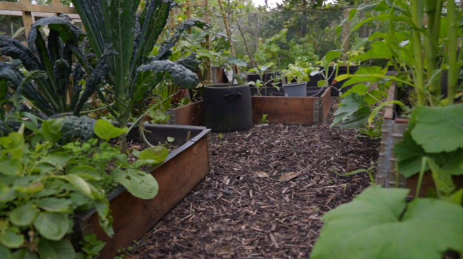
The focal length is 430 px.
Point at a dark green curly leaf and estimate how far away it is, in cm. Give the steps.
Position in the image: (173, 72)
Edges: (141, 65), (199, 82)
Apparent span = √((199 − 141)² + (82 − 65)²) = 60 px
True span ≈ 24.2 cm
Distance = focal length × true span ÷ apparent span = 430 × 24.2 ÷ 60 = 173.4 cm
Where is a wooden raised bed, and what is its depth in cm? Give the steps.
Position in the image: (269, 108)
Edges: (169, 115), (330, 106)
Apparent span = √((330 − 169)² + (115 − 106)²) = 161 px
True span ≈ 117.7 cm
Distance = focal length × true span ÷ apparent span = 430 × 117.7 ÷ 161 = 314.4 cm
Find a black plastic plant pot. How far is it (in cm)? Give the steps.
Position in the image: (227, 108)
Edges: (203, 92), (252, 123)
Apparent span = √((252 − 203)² + (123 − 92)²) = 58 px
True span ≈ 39.5 cm
Distance = focal length × true span ÷ apparent span = 430 × 39.5 ÷ 58 = 292.8 cm
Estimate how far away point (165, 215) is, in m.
1.919
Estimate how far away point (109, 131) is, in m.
1.647
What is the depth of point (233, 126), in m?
2.969
